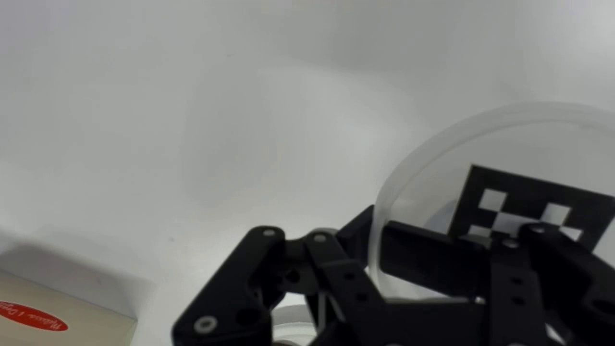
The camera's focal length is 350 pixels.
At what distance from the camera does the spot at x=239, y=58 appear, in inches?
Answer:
9in
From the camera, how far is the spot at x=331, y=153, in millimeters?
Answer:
258mm
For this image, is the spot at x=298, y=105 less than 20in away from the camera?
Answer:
yes
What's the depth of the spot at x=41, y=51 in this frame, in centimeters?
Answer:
24cm
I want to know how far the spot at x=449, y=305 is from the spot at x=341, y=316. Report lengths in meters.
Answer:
0.03m
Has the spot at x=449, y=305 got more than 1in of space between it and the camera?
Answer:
yes
